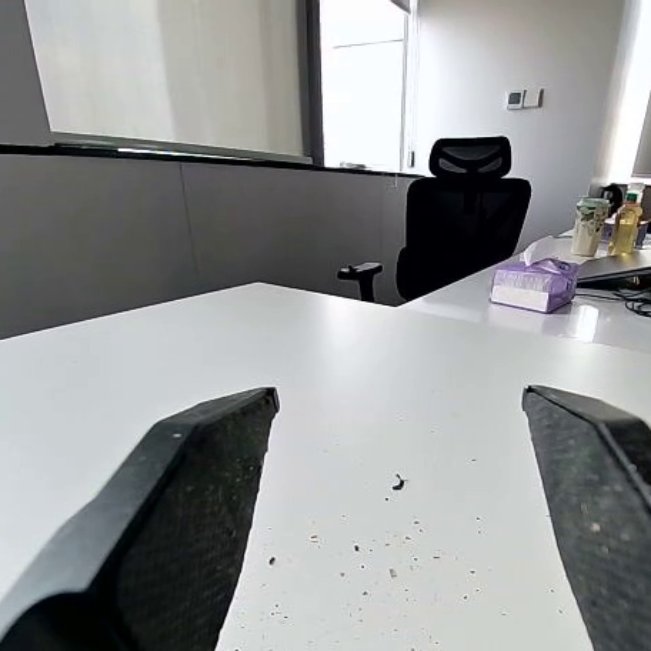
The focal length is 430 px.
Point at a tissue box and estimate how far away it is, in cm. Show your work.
Location: (540, 286)
Edges: (494, 275), (574, 290)
Span in the image = sqrt((574 - 494)^2 + (290 - 275)^2) = 81 px
Actual span: about 12.9 cm
Depth = focal length * actual span / span in the image = 430 * 12.9 / 81 = 68.5 cm
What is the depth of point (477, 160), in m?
1.590
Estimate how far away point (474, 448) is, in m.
0.304
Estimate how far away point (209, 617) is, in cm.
6.8
